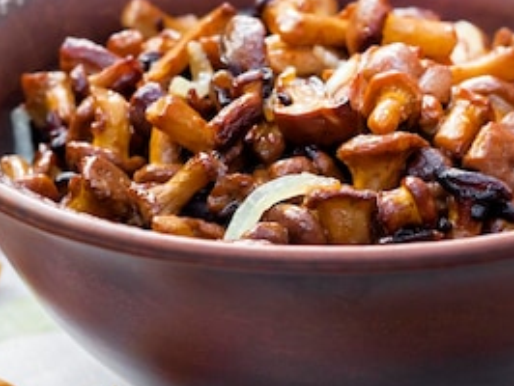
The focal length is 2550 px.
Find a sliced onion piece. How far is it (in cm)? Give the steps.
Pixel: (271, 199)
Edges: (225, 232), (329, 176)
Apparent span = √((329 - 225)² + (232 - 176)²) = 118 px
Physical span ≈ 2.2 cm
Distance from the camera = focal length · physical span / apparent span = 2550 · 2.2 / 118 = 47.5 cm
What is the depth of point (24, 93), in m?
0.54
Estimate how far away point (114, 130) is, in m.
0.50
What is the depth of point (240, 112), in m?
0.49
